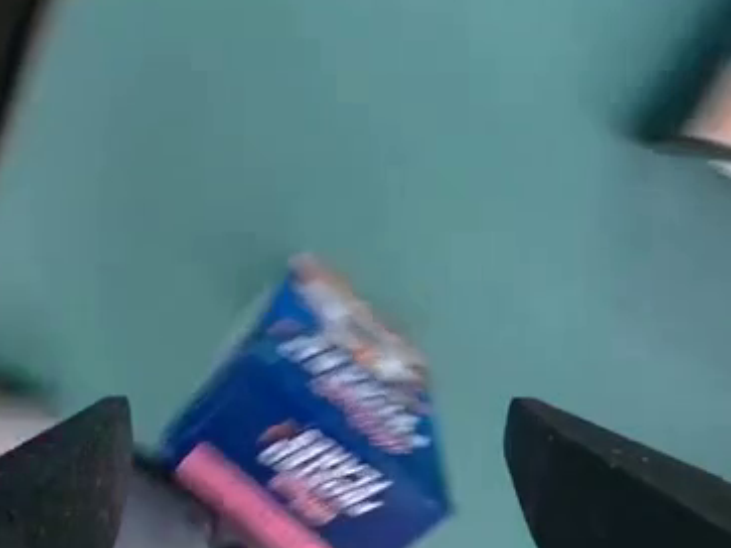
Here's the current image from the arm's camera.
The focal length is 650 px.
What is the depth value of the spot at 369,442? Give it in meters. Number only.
0.178
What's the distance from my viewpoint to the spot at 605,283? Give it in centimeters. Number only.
29.1
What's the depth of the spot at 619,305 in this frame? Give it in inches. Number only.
11.5
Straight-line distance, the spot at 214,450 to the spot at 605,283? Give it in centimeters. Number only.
19.0
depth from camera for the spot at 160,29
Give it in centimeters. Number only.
27.0
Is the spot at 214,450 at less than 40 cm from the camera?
Yes.
